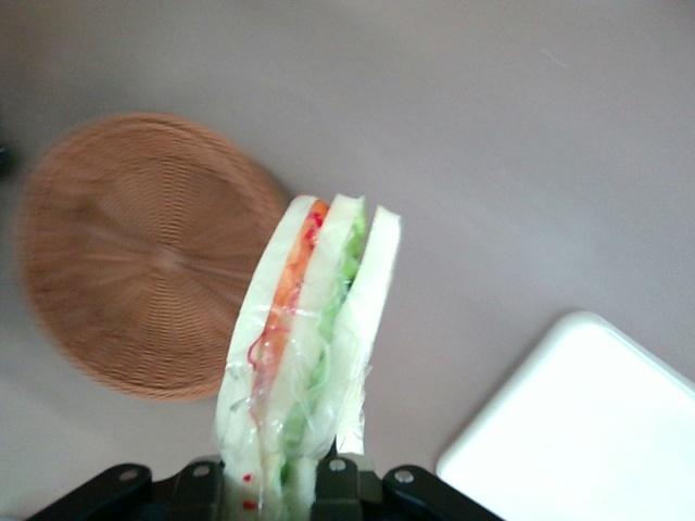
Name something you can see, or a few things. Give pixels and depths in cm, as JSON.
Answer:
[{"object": "basket", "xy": [142, 282], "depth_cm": 46.9}, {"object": "tray", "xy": [586, 423], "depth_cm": 47.0}, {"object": "sandwich", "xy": [310, 337], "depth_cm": 12.6}]

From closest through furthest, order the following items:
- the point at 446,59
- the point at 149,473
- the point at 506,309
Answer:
1. the point at 149,473
2. the point at 446,59
3. the point at 506,309

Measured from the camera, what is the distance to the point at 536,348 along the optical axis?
460 millimetres

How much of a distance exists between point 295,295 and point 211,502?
2.39 inches

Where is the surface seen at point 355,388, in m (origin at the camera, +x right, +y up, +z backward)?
(0.002, -0.038, -0.130)

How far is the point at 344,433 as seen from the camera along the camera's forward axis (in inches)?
5.12

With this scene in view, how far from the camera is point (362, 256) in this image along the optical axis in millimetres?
158

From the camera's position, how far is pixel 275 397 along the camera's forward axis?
11.8 cm

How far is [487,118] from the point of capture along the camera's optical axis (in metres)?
0.424

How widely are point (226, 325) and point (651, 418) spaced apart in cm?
48.2

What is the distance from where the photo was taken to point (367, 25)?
0.417 meters

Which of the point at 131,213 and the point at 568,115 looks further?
the point at 131,213

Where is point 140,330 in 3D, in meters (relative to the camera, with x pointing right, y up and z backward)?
(-0.239, -0.074, -0.477)

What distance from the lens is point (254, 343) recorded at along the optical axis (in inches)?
5.00

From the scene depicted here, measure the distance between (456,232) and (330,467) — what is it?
1.207ft

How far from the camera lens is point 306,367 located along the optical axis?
123mm

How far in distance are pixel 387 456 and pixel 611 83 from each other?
46.5 centimetres

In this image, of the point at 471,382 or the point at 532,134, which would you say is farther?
the point at 471,382
